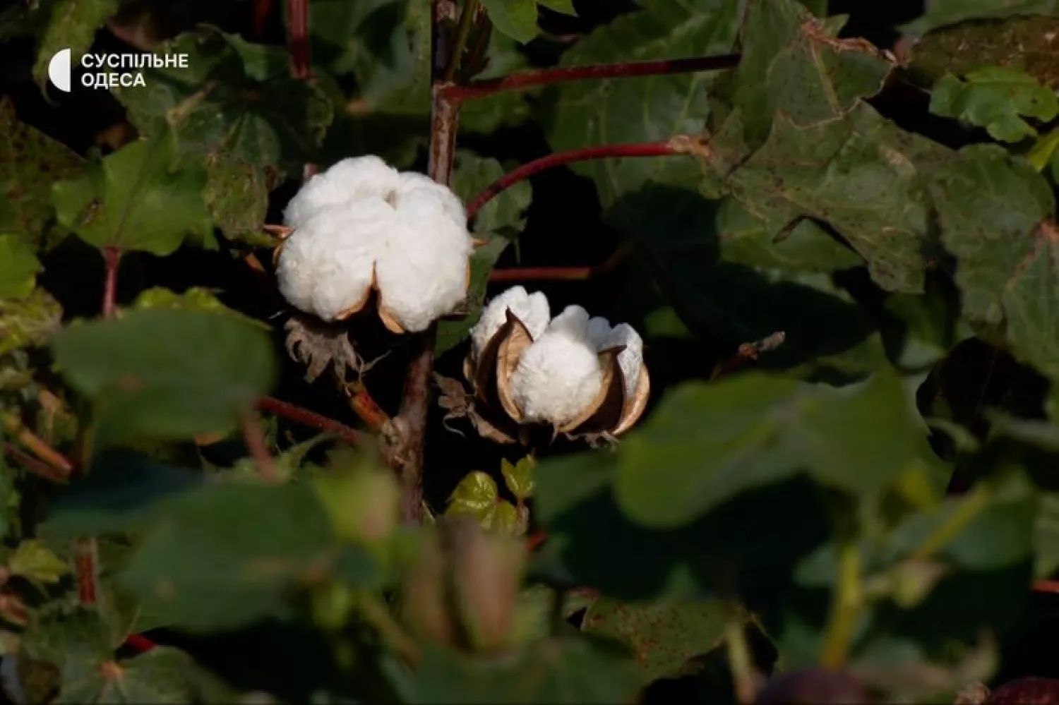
the cotton seed pod near (376, 245) depth value	90 cm
the plant stem near (588, 75) camera range	97 cm
estimated depth of the cotton pod husk near (587, 423)	94 cm
far object the spot at (788, 26) vs the spot at (98, 375)	the spot at (788, 26)
measured depth of the spot at (958, 185)	96 cm
